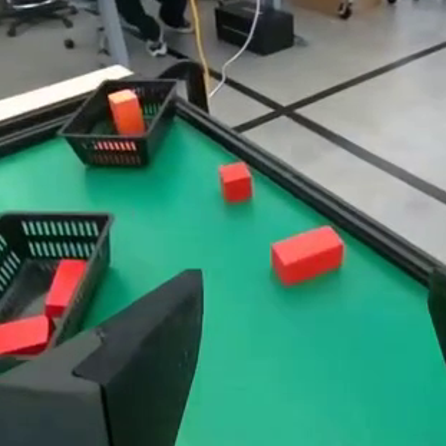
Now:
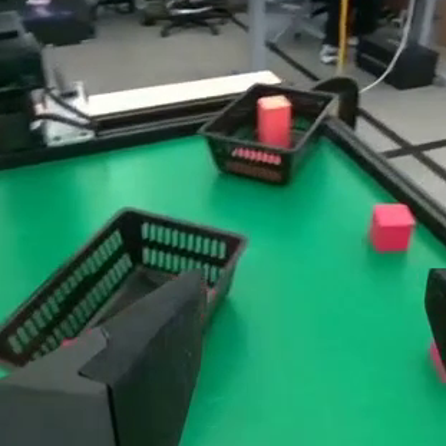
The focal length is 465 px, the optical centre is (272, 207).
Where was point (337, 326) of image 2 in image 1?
[203, 266]
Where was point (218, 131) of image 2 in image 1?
[76, 130]
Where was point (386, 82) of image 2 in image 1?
[250, 50]
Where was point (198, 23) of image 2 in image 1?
[48, 17]
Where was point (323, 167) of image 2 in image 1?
[179, 143]
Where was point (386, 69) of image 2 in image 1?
[247, 37]
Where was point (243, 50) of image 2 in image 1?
[102, 40]
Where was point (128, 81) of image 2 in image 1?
out of view
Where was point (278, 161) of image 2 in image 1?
[134, 147]
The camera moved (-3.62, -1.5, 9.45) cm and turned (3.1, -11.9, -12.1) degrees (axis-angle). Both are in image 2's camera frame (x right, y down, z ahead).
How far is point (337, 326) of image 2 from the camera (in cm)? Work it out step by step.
Same point in image 1: (203, 266)
Lens distortion: small
Without the rotation = (203, 266) rotated by (-3.1, 11.9, 12.1) degrees = (286, 285)
Parallax in x = 286 - 337 = -51 px
Pixels from centre = 286 - 272 = 14 px
Depth = (focal length · move right - pixels from centre · move ahead) / parallax = (465 · (-3.62) - 14 · 9.45) / (-51) = (-1683.3 - 132.3) / (-51) = -1815.6 / (-51) = 35.6 cm
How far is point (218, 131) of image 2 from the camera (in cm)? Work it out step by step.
Same point in image 1: (76, 130)
Lens distortion: small
Without the rotation = (76, 130) rotated by (-3.1, 11.9, 12.1) degrees = (199, 132)
Parallax in x = 199 - 218 = -19 px
Pixels from centre = 199 - 272 = -73 px
Depth = (focal length · move right - pixels from centre · move ahead) / parallax = (465 · (-3.62) - (-73) · 9.45) / (-19) = (-1683.3 - (-689.85)) / (-19) = -993.45 / (-19) = 52.3 cm
